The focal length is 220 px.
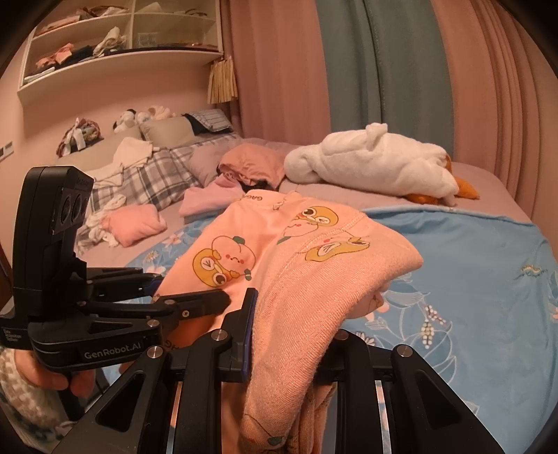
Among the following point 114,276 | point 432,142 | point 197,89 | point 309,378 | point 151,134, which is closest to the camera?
point 309,378

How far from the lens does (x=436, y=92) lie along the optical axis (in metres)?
0.74

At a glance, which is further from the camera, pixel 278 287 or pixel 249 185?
pixel 249 185

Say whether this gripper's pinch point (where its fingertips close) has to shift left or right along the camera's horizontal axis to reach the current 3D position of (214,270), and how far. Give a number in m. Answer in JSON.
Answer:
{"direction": "left", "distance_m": 0.051}

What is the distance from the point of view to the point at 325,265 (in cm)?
8.9

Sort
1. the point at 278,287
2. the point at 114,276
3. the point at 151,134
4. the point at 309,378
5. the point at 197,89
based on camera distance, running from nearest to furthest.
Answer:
the point at 309,378
the point at 278,287
the point at 114,276
the point at 151,134
the point at 197,89

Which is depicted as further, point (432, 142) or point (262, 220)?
point (432, 142)

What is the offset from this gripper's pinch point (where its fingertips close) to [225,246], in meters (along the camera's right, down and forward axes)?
(-0.044, -0.032, 0.040)

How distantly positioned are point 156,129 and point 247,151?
31.21 inches

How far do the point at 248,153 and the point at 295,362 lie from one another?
85.6 cm

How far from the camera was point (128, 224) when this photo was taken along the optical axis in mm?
653

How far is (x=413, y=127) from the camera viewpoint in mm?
940

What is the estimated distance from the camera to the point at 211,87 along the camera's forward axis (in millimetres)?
1381

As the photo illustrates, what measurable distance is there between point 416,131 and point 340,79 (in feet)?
1.86

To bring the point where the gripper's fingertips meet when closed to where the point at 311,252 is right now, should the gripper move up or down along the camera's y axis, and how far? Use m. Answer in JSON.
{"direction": "up", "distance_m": 0.031}

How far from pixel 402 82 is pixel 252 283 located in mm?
1340

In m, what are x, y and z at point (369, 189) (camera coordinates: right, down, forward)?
(0.276, -0.156, 0.608)

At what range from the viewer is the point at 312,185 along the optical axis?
72.5cm

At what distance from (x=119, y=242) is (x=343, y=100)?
142.3cm

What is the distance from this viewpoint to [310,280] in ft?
0.28

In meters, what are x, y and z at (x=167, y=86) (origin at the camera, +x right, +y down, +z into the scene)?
(-0.855, -1.173, 1.170)

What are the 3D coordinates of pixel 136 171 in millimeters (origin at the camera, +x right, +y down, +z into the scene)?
(-695, -336, 848)

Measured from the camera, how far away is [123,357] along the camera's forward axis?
0.07 m

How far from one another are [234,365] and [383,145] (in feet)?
2.12

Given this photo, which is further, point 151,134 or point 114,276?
point 151,134

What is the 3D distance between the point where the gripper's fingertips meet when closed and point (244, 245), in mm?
63

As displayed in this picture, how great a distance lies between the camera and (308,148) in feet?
2.25
